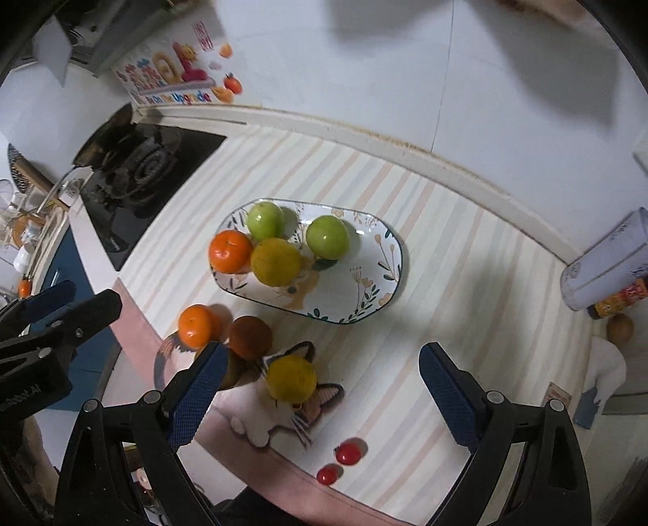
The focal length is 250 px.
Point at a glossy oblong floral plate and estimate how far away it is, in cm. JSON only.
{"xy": [347, 291], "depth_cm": 32.5}
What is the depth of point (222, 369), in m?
0.106
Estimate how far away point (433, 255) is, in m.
0.333
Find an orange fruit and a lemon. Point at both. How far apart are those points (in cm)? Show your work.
Orange fruit: pixel (230, 249), depth ≈ 31.7 cm
Lemon: pixel (275, 261), depth ≈ 29.5 cm
Difference in the image plane ≈ 6.9 cm
Depth difference = 31.7 − 29.5 = 2.2 cm
Total distance = √(difference in the image plane² + depth difference²) = √(6.9² + 2.2²) = 7.2 cm
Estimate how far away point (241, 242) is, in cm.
32.5
